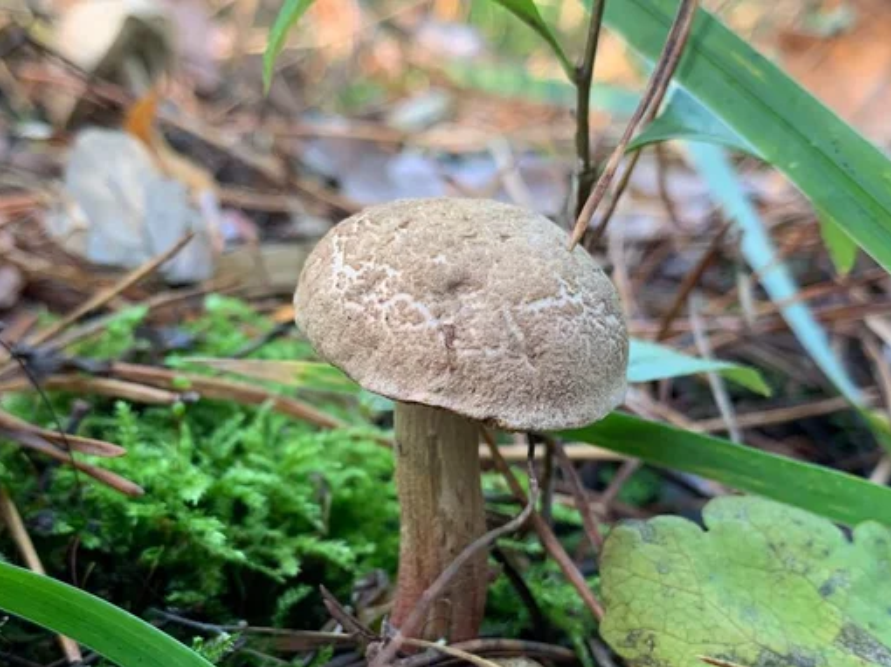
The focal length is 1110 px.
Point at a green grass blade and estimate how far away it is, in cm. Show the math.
Position in the image: (769, 264)
Edge pixels: (696, 142), (853, 400)
Span in the image = sqrt((853 - 696)^2 + (400 - 142)^2) = 302 px
True span: about 6.7 cm
Distance = focal length * true span / span in the image = 1110 * 6.7 / 302 = 24.6 cm
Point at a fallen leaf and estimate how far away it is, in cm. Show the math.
Position in the image: (131, 208)
Edge pixels: (67, 168), (212, 261)
Span in the image = sqrt((212 - 67)^2 + (261 - 168)^2) = 172 px
True span: about 3.9 cm
Distance = focal length * true span / span in the image = 1110 * 3.9 / 172 = 25.2 cm
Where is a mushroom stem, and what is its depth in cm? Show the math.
Position in the image: (439, 517)
Edge pixels: (432, 407), (448, 639)
Span in the image = sqrt((448 - 432)^2 + (639 - 407)^2) = 233 px
True span: about 3.5 cm
Distance = focal length * true span / span in the image = 1110 * 3.5 / 233 = 16.7 cm
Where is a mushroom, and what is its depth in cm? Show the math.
Position in the image: (460, 358)
Edge pixels: (460, 201), (460, 638)
Span in the image = 638 - 201 = 437 px
True span: about 5.6 cm
Distance = focal length * true span / span in the image = 1110 * 5.6 / 437 = 14.2 cm
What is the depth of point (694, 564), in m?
0.16
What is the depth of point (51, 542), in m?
0.17
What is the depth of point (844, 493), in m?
0.17
